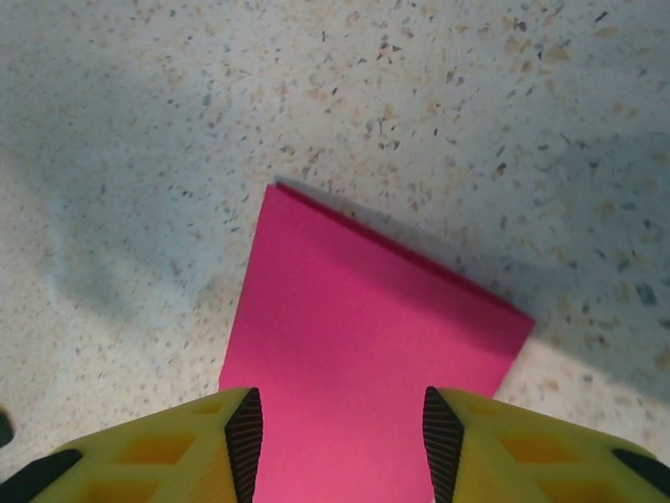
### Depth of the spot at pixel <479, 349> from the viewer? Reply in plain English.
Measured from the camera, the spot at pixel <479, 349> is 11.5 centimetres away.

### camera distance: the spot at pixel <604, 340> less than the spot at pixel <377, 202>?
Yes.

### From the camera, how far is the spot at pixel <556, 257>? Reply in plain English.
In this image, the depth of the spot at pixel <556, 257> is roughly 10.3 centimetres.

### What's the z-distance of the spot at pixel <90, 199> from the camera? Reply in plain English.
The spot at pixel <90, 199> appears at a camera distance of 21.2 centimetres.

